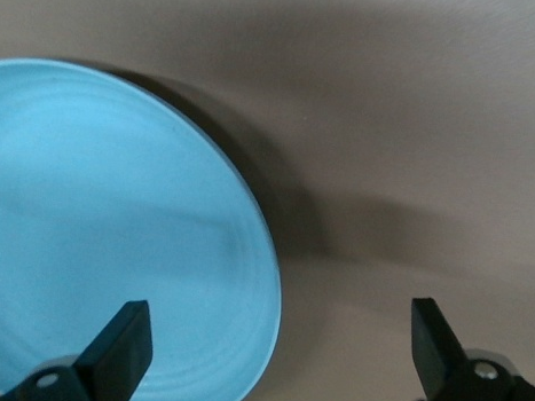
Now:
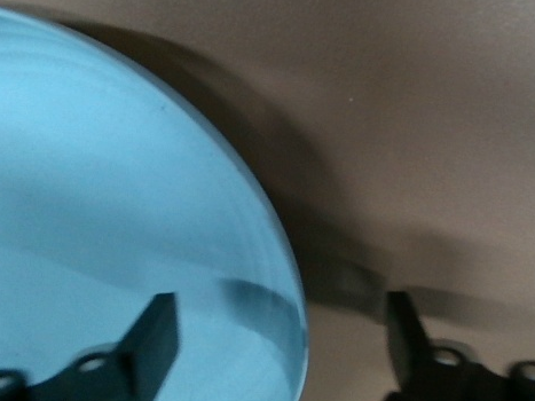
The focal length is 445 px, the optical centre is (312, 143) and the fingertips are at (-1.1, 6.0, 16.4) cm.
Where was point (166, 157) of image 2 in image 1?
[174, 165]
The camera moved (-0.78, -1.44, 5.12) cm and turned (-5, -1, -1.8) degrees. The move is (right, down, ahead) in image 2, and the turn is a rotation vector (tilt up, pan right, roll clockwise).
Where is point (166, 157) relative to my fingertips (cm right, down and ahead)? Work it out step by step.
Same point in image 1: (174, 165)
Lens distortion: small
Without the rotation = (174, 165) rotated by (5, 1, 1.8) degrees = (182, 122)
Shift in y = 122 - 157 = -35 px
Pixels from centre = 122 - 143 = -21 px
Depth = (focal length · move down - pixels from centre · move ahead) / shift = (445 · (-1.44) - (-21) · 5.12) / (-35) = (-640.8 - (-107.52)) / (-35) = -533.28 / (-35) = 15.2 cm
Right of the camera = (x - centre x) · depth / focal length = (166 - 312) · 15.2 / 445 = -5.0 cm
Down from the camera = (y - centre y) · depth / focal length = (157 - 143) · 15.2 / 445 = 0.5 cm
From the fingertips = (right, down, depth) - fingertips = (-5.0, 0.5, 15.2) - (-1.1, 6.0, 16.4) = (-3.9, -5.5, -1.2) cm
Would the fingertips close on that exact spot? no
